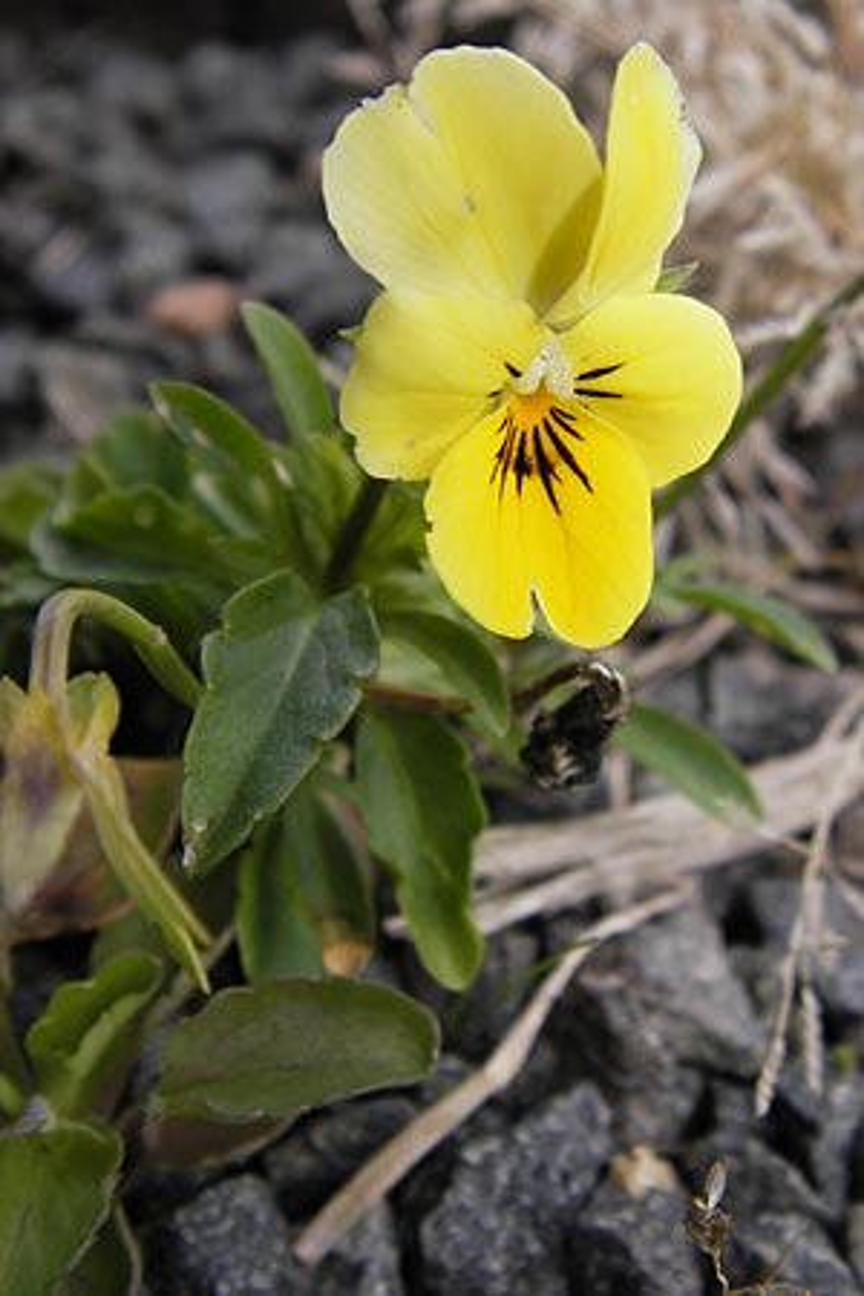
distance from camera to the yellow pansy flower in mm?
194 millimeters
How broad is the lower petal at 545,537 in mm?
16 millimeters
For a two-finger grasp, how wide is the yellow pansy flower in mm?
24 millimeters
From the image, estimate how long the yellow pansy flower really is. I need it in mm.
40 millimeters
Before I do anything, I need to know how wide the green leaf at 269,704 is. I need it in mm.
10 millimeters
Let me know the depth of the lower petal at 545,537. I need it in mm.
201 millimeters
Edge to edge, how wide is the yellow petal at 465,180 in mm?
18 millimeters
